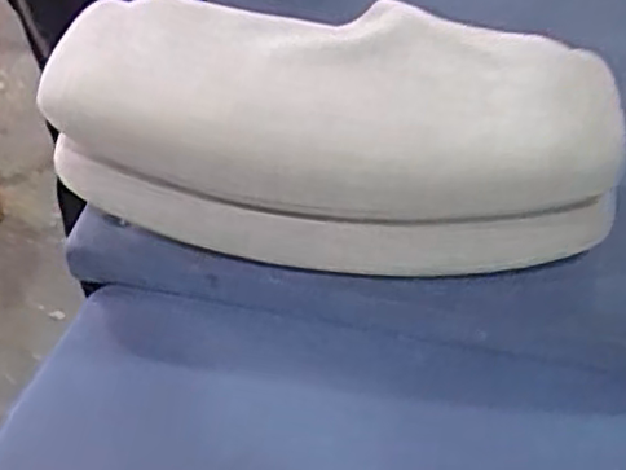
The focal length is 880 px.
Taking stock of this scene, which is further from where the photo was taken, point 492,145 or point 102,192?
point 102,192

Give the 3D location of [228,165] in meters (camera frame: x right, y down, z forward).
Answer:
(-0.063, -0.052, 0.646)

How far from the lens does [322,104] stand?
0.65m

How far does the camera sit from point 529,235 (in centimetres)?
64.8

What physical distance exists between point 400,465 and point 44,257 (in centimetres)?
136.6

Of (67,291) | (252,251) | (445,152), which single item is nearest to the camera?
(445,152)

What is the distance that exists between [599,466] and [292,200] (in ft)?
0.93

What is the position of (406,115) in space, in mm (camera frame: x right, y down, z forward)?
(67, -85, 634)

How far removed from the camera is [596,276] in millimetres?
670

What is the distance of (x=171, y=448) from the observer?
0.60 m

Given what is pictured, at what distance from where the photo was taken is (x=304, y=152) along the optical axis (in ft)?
2.03

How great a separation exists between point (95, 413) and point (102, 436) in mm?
21

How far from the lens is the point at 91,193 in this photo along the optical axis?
2.255 feet

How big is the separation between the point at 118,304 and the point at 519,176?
33.4cm

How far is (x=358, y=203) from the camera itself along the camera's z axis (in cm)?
63.1

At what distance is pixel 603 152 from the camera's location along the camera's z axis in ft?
2.02

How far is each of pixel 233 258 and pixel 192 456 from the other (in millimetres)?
163

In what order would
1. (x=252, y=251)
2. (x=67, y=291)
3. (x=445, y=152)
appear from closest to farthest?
(x=445, y=152) < (x=252, y=251) < (x=67, y=291)

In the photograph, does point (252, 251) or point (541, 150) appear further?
point (252, 251)

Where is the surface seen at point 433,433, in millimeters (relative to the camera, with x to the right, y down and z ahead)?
(84, 138, 616)

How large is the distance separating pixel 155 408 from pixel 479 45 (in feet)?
1.17

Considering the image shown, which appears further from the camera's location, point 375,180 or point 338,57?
point 338,57

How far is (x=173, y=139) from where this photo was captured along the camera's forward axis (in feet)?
2.13
